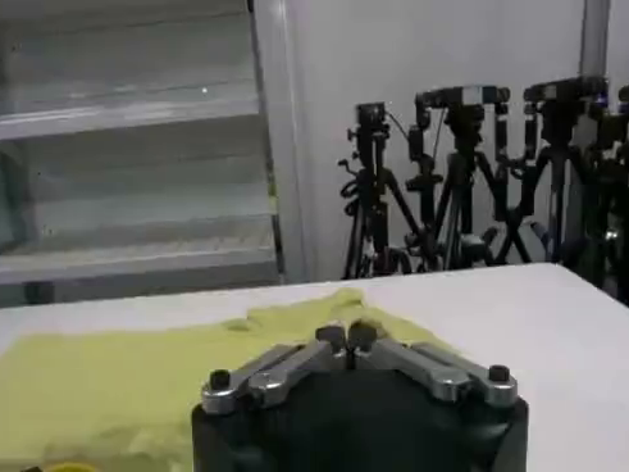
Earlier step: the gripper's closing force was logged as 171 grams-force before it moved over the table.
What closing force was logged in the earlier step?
171 grams-force

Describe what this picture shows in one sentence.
A robot gripper is over a white table with a yellow-green cloth lying on it, with empty shelves and several black tripods in the background.

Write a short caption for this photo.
A robot gripper facing a yellowish cloth on a white table.

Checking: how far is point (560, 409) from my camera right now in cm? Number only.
32.1

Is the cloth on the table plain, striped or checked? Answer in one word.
Plain

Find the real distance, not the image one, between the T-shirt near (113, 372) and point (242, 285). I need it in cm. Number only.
102.6

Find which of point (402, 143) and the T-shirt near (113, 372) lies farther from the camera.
point (402, 143)

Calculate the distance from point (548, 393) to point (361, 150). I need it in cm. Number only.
90.9

